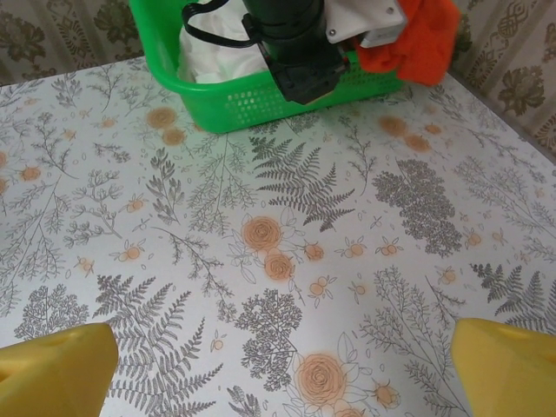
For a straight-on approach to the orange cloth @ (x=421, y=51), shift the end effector 15cm to the right and 7cm up.
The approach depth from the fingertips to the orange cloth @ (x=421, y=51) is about 33cm.
